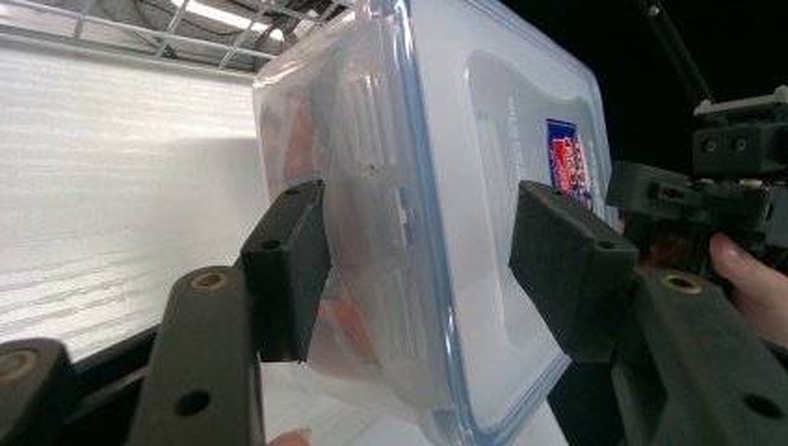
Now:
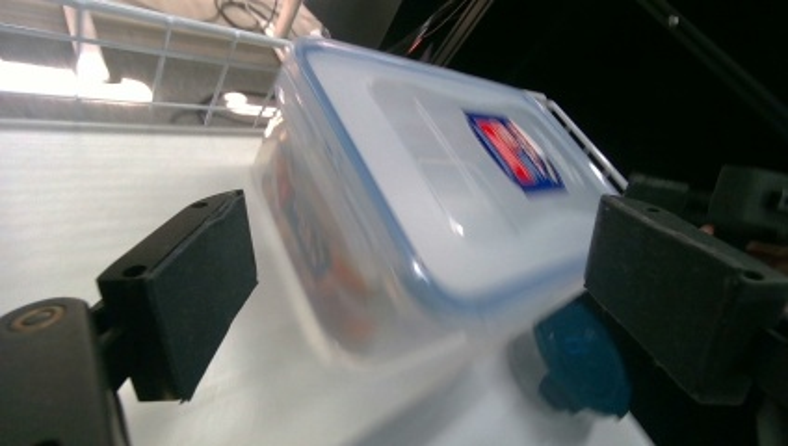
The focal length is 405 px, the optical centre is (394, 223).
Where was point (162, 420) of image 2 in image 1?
hidden
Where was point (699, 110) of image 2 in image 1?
[655, 106]
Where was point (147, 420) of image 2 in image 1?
hidden
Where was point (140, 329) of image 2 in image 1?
on the gripper
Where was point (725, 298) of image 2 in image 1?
on the gripper
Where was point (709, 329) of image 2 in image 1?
on the gripper
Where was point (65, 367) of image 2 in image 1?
on the gripper
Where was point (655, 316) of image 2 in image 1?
on the gripper
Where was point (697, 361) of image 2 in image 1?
on the gripper
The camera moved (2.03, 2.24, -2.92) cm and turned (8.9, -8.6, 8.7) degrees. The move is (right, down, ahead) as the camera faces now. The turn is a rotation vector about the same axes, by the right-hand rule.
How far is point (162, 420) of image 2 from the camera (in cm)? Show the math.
Same point in image 1: hidden, so can't triangulate
Depth by eye: about 27.0 cm
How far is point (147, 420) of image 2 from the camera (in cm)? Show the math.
Same point in image 1: hidden, so can't triangulate
Depth by eye: about 26.6 cm
